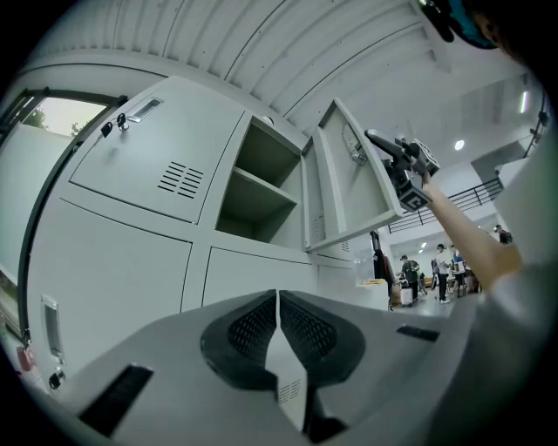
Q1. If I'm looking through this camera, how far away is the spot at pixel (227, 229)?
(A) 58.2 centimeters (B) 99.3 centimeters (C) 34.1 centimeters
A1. (A)

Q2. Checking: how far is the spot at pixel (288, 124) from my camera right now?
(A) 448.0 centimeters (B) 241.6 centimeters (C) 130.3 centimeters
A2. (C)

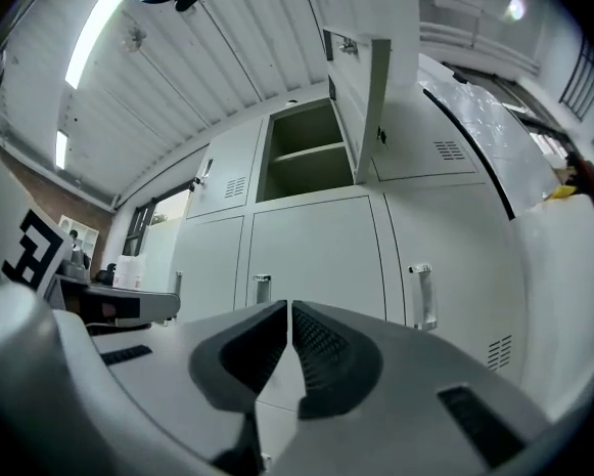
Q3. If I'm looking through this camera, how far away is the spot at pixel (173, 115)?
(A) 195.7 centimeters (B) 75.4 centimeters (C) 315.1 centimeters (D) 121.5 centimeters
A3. (D)

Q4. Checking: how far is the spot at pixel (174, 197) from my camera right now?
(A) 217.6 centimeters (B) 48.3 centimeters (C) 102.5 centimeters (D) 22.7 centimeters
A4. (A)

